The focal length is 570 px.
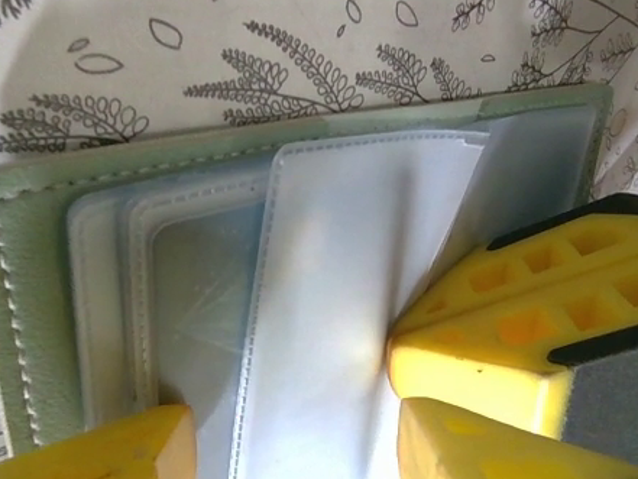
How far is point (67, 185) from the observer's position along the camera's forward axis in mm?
74

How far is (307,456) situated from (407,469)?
0.048 m

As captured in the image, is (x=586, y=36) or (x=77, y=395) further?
(x=586, y=36)

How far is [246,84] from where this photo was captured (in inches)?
3.45

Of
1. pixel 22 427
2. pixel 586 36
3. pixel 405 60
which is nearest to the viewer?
pixel 22 427

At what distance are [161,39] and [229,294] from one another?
43mm

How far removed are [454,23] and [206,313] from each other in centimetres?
7.4

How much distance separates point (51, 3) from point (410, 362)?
9.7 cm

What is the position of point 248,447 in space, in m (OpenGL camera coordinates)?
(-0.015, -0.043, -0.117)

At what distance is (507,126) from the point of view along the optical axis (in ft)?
0.433

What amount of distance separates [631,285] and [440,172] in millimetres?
43

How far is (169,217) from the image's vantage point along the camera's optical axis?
0.084 meters

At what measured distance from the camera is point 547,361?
0.104 meters

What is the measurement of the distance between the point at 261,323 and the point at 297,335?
1.0 cm

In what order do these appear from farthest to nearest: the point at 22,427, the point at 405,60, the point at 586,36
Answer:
the point at 586,36
the point at 405,60
the point at 22,427

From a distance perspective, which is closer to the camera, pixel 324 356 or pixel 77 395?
pixel 77 395

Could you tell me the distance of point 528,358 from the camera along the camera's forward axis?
0.351 feet

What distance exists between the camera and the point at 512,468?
0.242ft

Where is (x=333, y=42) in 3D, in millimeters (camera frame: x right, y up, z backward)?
(2, 34, -95)

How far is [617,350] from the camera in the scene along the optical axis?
0.100 metres

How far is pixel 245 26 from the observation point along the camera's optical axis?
0.273ft

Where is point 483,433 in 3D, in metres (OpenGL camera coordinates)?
(0.023, -0.027, -0.079)
